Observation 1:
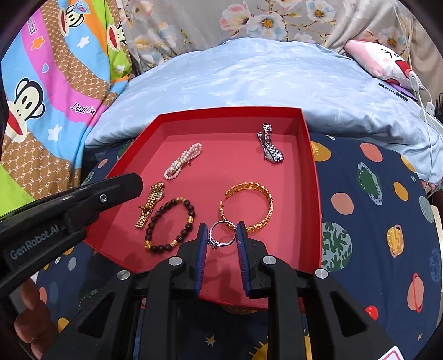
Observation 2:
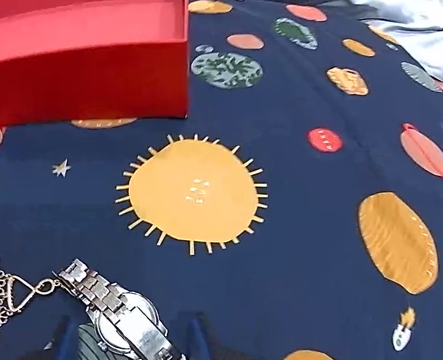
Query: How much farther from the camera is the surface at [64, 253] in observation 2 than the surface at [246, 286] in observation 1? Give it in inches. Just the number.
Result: 2.6
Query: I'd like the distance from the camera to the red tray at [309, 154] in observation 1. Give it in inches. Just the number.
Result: 6.1
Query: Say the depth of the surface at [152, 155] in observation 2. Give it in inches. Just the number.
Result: 7.0
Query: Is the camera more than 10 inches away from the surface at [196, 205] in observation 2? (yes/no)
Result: no
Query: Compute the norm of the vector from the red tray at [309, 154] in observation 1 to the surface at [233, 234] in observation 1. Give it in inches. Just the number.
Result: 4.4
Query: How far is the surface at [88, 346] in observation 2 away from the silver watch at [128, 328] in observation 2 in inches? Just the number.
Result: 0.8
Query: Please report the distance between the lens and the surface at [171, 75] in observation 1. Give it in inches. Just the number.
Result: 21.4
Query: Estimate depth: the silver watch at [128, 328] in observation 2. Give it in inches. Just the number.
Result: 4.3
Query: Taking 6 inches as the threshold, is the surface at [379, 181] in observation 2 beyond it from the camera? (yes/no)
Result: yes
